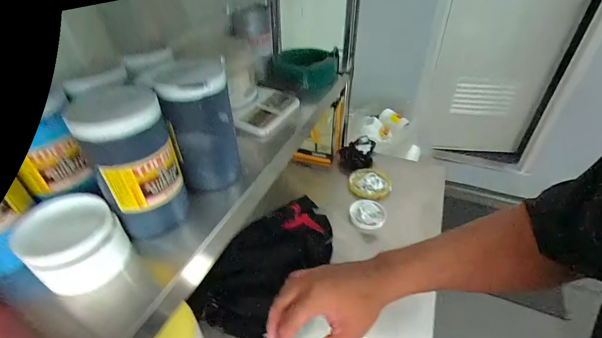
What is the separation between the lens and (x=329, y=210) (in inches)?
44.47

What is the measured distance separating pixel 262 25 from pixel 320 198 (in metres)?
0.573

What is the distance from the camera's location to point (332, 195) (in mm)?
1097

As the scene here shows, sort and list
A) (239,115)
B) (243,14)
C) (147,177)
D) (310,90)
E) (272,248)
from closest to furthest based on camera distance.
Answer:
(147,177) → (239,115) → (272,248) → (243,14) → (310,90)

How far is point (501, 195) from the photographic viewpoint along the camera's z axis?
73.17 inches

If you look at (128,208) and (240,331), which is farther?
(240,331)

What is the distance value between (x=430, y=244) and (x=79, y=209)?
43.9 cm

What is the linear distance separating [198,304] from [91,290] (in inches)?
11.00

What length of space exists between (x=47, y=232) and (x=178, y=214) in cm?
14.5

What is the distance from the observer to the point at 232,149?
490mm

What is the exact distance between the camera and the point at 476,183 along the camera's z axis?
1.869 m

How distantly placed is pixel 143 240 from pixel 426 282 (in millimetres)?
362

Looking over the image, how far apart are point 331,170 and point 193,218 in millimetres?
636

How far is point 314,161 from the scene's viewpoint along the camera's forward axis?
103.4 cm

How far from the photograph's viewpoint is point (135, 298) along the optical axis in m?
0.426

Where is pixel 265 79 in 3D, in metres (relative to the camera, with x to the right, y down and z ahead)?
(-0.091, -0.230, 0.818)

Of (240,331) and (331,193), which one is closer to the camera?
(240,331)

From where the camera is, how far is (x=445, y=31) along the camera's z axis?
1.513 meters

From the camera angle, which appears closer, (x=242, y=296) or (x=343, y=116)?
(x=242, y=296)

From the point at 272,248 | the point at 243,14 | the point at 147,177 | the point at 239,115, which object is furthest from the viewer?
the point at 243,14

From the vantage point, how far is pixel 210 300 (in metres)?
0.631

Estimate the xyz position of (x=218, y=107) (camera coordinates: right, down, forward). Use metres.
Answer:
(-0.113, -0.083, 0.434)

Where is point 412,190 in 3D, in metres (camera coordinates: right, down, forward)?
(0.386, 0.074, 1.102)
